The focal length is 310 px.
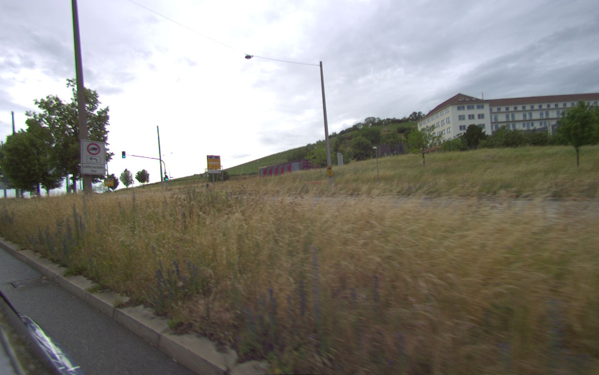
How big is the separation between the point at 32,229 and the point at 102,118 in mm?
16363

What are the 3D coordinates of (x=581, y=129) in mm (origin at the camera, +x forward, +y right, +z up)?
(23970, 22120, 4231)

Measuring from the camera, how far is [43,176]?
32.2 metres

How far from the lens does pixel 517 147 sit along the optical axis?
40.8m

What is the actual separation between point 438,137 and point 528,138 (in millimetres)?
23882

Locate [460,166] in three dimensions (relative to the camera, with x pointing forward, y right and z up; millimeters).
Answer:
(34670, 18464, 2216)

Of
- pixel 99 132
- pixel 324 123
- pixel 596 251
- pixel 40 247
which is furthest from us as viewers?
pixel 324 123

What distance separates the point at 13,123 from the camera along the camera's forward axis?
137 feet

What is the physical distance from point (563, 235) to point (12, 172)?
136 feet

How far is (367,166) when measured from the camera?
142ft

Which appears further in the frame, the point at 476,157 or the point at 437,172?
the point at 476,157

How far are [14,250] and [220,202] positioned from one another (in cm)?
504

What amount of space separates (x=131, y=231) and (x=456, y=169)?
33.1 metres

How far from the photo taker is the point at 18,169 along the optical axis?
30.9 metres

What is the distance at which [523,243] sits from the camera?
317 centimetres

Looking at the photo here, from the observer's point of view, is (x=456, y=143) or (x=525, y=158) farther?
(x=456, y=143)

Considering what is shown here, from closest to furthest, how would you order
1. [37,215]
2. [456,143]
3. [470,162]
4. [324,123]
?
[37,215]
[324,123]
[470,162]
[456,143]

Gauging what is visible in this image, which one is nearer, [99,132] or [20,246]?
[20,246]

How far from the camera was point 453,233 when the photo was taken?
4362mm

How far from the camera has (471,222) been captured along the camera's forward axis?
3834mm

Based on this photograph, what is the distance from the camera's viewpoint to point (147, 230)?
768 cm

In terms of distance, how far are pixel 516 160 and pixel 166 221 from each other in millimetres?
36058

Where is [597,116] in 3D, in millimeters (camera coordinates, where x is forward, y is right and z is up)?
(23730, 23115, 5215)
